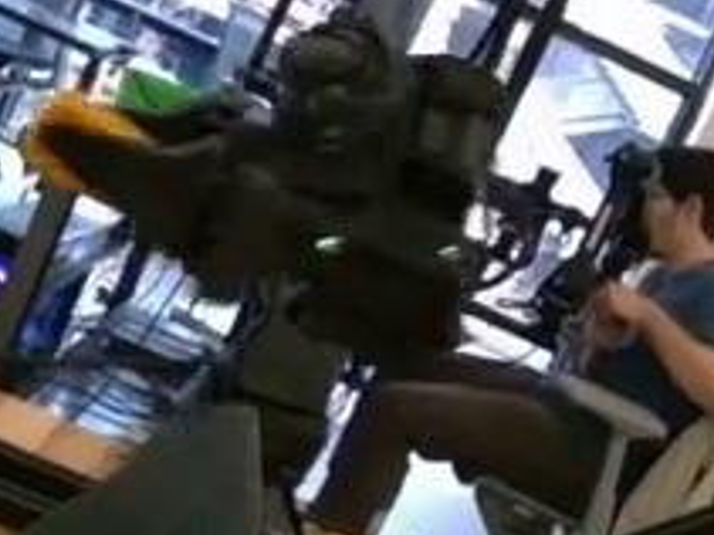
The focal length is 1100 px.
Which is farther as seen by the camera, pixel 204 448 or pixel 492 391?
pixel 492 391

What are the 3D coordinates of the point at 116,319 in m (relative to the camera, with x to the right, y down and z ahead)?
(-0.685, 0.150, 3.185)

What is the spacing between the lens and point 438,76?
1.794ft

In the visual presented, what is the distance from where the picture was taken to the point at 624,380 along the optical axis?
2018mm

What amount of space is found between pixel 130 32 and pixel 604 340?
3060mm

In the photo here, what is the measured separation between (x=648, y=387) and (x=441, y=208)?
154.6cm

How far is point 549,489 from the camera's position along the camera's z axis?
2.17m

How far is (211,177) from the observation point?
465 millimetres

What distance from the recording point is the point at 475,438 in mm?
2210

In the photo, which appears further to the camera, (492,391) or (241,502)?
(492,391)

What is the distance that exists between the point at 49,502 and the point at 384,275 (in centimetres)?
33.8

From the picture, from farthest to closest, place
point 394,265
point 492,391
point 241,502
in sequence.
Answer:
1. point 492,391
2. point 394,265
3. point 241,502

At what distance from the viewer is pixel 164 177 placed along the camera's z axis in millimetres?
470

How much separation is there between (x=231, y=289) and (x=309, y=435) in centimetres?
25.3

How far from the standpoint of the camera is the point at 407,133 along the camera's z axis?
1.778 ft

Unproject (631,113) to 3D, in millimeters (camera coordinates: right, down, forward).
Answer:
(1123, -629, 4425)

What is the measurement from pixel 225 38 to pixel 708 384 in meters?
3.08

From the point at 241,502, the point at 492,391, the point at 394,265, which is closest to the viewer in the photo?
the point at 241,502

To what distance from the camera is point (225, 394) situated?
679 mm

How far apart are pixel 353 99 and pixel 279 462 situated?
0.28 m

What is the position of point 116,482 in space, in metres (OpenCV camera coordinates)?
(-0.019, 0.017, 0.087)

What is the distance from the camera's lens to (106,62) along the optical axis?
4.53 meters
